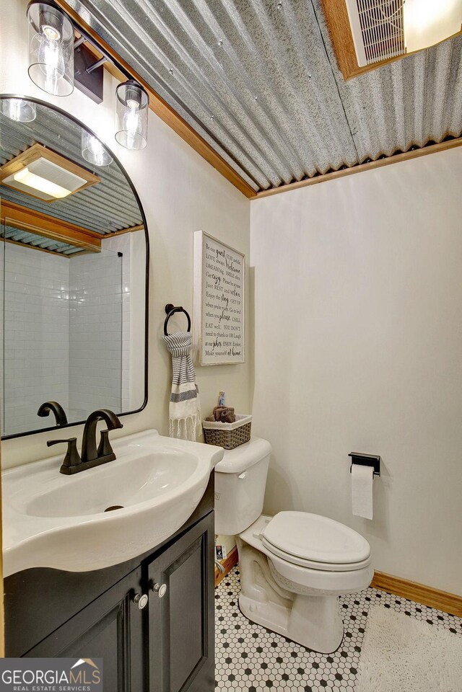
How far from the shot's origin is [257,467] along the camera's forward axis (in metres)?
1.66

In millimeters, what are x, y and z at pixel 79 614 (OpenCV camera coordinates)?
(-313, 557, 697)

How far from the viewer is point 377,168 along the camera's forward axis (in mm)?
1847

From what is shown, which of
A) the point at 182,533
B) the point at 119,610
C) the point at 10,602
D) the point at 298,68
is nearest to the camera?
the point at 10,602

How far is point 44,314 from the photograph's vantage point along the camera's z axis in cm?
99

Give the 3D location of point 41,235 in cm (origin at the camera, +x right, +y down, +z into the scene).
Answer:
(-56, -33, 99)

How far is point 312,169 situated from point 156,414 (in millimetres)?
1607

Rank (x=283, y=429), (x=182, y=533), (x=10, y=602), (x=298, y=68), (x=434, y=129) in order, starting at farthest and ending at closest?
(x=283, y=429) > (x=434, y=129) > (x=298, y=68) > (x=182, y=533) > (x=10, y=602)

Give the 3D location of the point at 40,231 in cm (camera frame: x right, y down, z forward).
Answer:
(-56, -34, 99)

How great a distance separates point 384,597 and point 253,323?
1.67 metres

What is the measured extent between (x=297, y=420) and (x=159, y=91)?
1.77m

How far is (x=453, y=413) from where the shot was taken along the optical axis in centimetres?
166

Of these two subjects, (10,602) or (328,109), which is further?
(328,109)

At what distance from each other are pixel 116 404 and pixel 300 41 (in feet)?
4.64

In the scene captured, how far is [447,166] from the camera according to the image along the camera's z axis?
169cm

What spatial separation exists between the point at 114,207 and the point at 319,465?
170 centimetres

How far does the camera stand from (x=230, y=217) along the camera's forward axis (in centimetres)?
198

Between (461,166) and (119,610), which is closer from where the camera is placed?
(119,610)

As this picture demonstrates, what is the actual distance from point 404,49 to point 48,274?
1.39 meters

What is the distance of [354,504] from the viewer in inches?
68.6

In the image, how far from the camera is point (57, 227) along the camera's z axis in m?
1.04

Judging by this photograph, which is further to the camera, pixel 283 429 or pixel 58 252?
pixel 283 429

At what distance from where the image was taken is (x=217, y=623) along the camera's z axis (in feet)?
5.27
